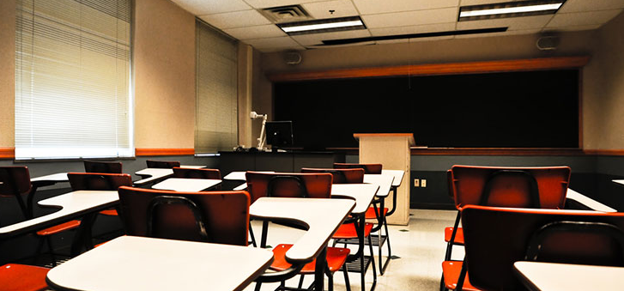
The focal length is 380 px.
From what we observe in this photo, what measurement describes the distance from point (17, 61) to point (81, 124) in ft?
2.63

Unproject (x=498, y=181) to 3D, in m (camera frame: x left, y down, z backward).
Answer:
(-0.93, 0.18, -1.90)

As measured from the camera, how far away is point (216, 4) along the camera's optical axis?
16.1 feet

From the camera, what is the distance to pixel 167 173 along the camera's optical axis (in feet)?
9.80

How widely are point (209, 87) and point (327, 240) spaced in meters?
5.15

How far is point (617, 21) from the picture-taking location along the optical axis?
518 centimetres

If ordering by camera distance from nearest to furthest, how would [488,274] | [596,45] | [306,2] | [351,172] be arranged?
[488,274], [351,172], [306,2], [596,45]

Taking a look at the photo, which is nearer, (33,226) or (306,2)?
(33,226)

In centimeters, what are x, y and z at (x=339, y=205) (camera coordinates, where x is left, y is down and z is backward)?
(-10, 22, -141)

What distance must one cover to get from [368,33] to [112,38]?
3.66 metres

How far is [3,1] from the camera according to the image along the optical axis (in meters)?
3.01

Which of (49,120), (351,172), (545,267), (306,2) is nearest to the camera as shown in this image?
(545,267)

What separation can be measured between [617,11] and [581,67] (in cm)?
93

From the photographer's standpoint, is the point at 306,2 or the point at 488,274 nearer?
the point at 488,274

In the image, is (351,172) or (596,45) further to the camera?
(596,45)

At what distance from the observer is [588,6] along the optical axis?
4867 millimetres

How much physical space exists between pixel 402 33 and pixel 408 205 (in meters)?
2.80

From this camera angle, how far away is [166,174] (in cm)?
289

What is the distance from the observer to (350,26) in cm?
571

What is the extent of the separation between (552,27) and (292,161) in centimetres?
437

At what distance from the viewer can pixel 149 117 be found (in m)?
4.55

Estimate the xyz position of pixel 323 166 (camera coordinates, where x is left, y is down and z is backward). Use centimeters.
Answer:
(-15, 27, -505)

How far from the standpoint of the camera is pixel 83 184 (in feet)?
7.16
